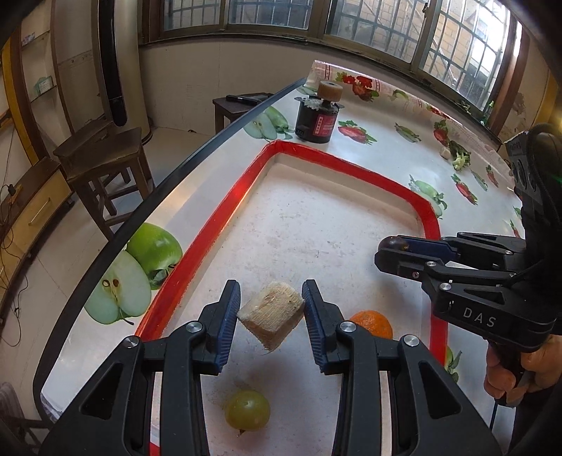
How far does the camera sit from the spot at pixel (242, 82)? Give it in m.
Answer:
Approx. 1.215 m.
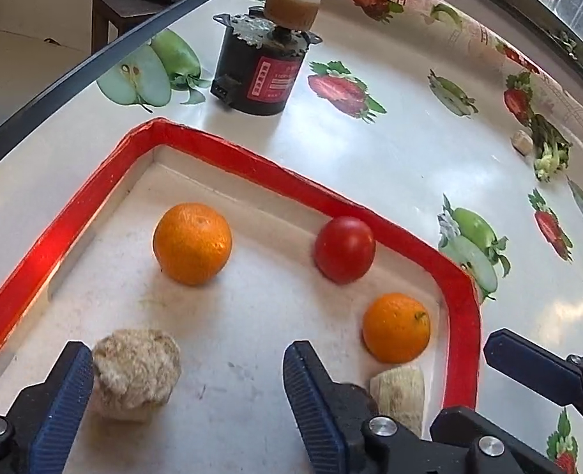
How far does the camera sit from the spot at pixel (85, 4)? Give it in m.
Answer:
Approx. 1.245 m.
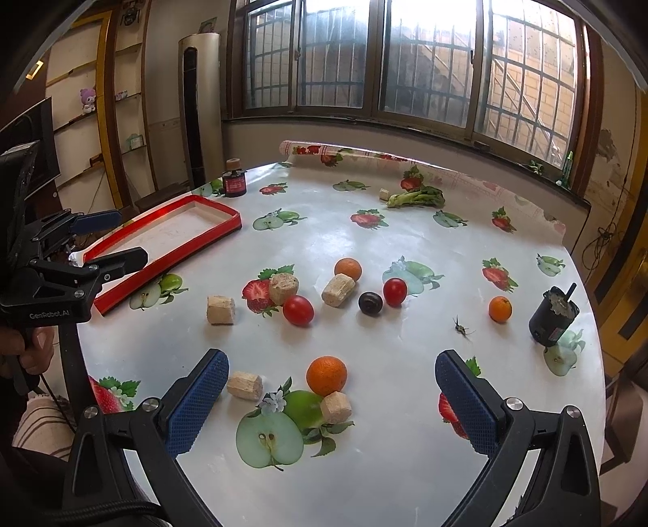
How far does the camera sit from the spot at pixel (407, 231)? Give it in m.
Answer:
Approx. 0.448 m.
